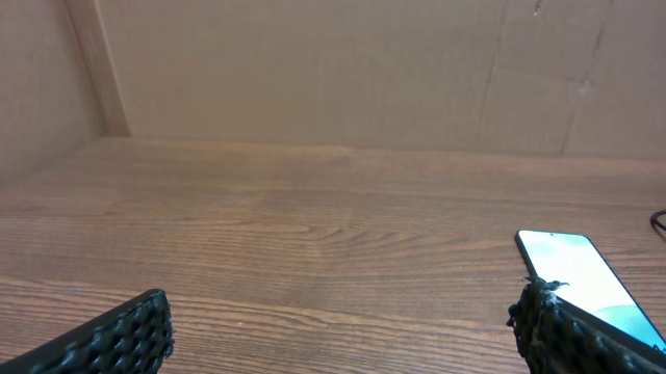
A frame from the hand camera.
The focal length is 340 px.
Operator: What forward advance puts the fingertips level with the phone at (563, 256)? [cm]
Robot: ~21 centimeters
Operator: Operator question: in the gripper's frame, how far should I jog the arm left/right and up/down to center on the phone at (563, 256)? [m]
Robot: Right by 0.24 meters and down by 0.14 meters
